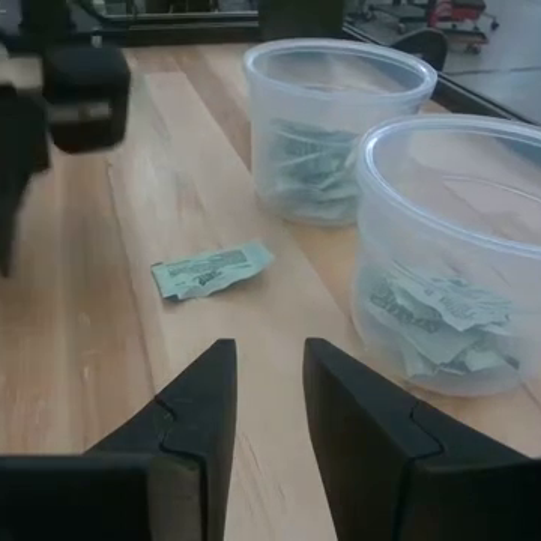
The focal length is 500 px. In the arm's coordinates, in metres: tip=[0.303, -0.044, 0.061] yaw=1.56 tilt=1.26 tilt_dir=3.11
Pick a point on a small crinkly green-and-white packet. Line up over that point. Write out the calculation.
Small crinkly green-and-white packet: pixel (194, 277)
Spot straight below the gripper: (239, 533)
Offset right in the image ≈ -0.020 m
Offset up in the image ≈ 0.129 m
Image right, in the arm's axes = (cos(yaw), sin(yaw)) = (cos(1.56), sin(1.56)) = (0.011, 1.000)
Image up, in the arm's axes = (-sin(yaw), cos(yaw)) = (-1.000, 0.011)
Move = offset right × image right + offset up × image up = -0.020 × (0.011, 1.000) + 0.129 × (-1.000, 0.011) = (-0.129, -0.019) m
New position = tip + move = (0.303, -0.044) + (-0.129, -0.019) = (0.174, -0.063) m
Length of the move = √((-0.129)² + (-0.019)²) = 0.130 m
Lined up before the move (within 0.02 m)? 0.130 ≥ 0.02, so no
